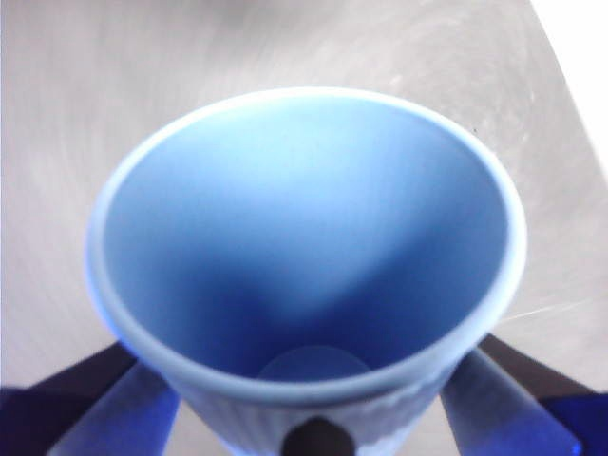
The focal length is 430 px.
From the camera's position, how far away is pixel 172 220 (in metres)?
0.10

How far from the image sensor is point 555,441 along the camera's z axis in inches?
2.57

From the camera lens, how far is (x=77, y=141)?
23.1 centimetres

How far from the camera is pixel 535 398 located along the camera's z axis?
71 millimetres

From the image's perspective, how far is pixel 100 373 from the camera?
7.8cm

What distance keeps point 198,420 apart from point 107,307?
0.20 metres

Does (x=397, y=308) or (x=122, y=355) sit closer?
(x=122, y=355)

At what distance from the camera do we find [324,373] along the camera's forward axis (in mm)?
156

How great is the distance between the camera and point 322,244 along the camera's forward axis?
0.429ft

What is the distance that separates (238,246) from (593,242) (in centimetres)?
60.5

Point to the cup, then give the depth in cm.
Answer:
(305,237), 12.9 cm

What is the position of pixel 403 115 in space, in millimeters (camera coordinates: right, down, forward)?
(21, -25, 98)

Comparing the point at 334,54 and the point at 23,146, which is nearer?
the point at 23,146

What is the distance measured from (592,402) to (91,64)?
0.27 m

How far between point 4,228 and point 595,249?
0.65 m

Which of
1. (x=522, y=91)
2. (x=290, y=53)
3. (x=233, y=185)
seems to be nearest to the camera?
(x=233, y=185)

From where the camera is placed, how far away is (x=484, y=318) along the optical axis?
6.2cm

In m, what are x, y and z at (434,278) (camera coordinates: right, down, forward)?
(0.030, 0.013, 0.105)
